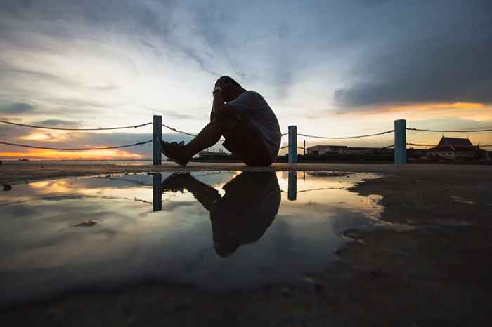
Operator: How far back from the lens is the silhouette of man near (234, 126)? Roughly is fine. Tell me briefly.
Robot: Approximately 2.2 metres.
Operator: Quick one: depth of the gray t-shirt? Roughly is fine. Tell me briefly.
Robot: Looks like 2.4 metres.
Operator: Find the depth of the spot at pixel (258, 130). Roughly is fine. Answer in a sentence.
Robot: It's 2.3 metres away.
